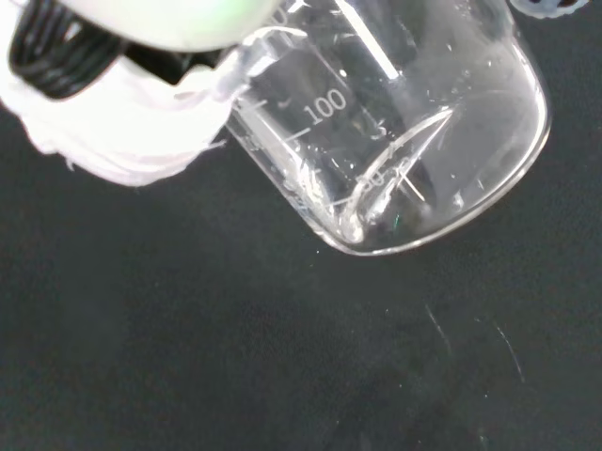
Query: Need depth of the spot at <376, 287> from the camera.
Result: 262 mm
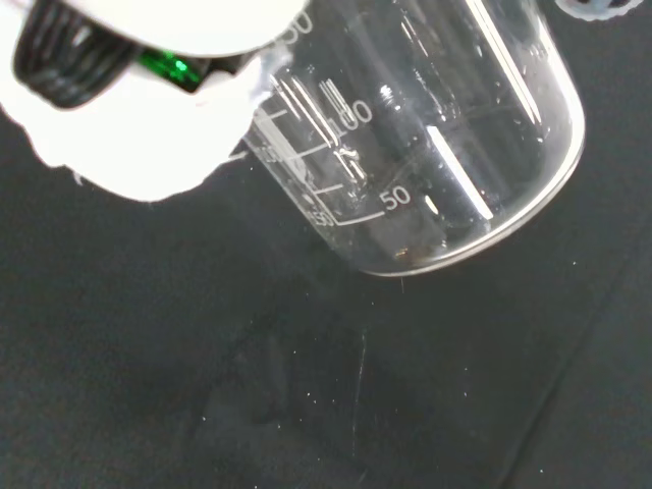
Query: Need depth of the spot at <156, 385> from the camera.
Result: 276 mm
